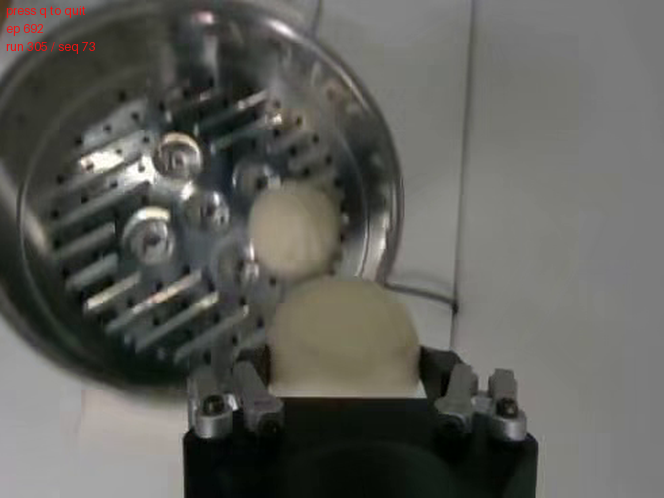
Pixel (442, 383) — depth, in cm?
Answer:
19.2 centimetres
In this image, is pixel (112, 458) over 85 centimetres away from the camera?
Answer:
no
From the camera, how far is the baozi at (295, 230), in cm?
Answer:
35.1 centimetres
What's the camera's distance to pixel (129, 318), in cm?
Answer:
34.5 centimetres
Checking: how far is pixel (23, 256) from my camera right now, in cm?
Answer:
32.9 centimetres
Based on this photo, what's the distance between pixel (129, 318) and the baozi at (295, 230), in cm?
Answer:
14.7 centimetres
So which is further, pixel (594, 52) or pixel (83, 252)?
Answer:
pixel (594, 52)
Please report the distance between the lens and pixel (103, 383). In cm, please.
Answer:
27.2 centimetres
